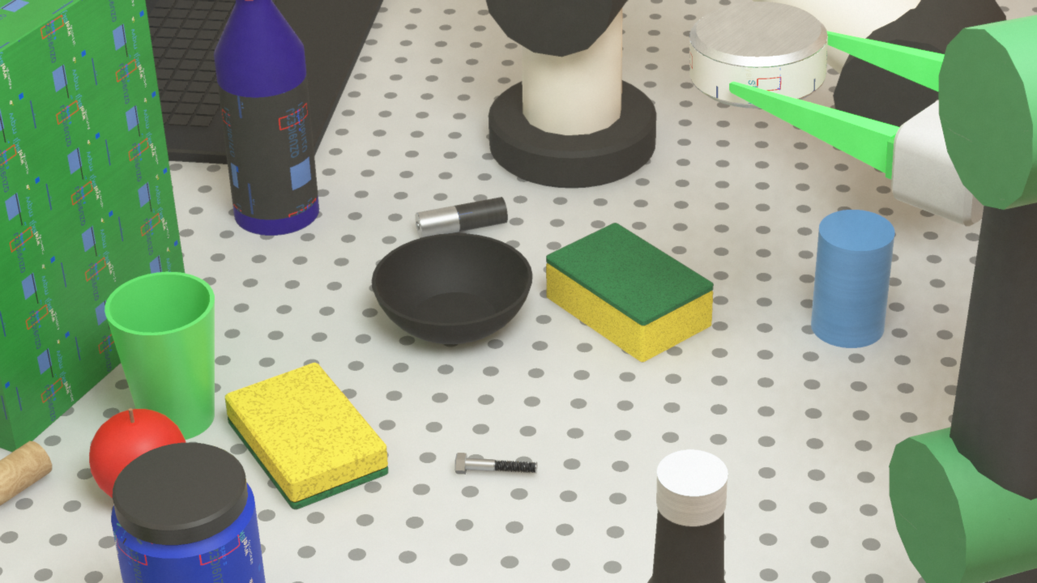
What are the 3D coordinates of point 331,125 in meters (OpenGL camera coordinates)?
(-0.160, 0.143, -1.663)

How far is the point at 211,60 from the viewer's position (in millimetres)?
1736

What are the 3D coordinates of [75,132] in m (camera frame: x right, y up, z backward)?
(-0.291, 0.105, -1.277)

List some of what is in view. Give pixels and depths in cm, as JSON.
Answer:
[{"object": "cup", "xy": [169, 357], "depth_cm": 127.0}, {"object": "cylinder", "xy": [851, 278], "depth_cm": 135.6}]

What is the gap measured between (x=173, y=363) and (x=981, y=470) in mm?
545

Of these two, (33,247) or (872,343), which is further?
(872,343)

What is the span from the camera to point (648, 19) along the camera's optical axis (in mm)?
1810

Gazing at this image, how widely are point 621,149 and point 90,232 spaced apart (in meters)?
0.451

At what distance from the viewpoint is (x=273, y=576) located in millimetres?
1212

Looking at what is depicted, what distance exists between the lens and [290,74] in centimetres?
145.5

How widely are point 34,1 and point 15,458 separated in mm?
297

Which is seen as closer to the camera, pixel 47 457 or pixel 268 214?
pixel 47 457

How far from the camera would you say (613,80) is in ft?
5.131

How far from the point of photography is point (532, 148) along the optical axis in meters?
1.560

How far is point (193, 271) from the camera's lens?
148.7 centimetres

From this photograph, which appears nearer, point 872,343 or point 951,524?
point 951,524

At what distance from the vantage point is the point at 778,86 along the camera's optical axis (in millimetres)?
1177

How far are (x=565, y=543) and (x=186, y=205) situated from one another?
1.648 ft
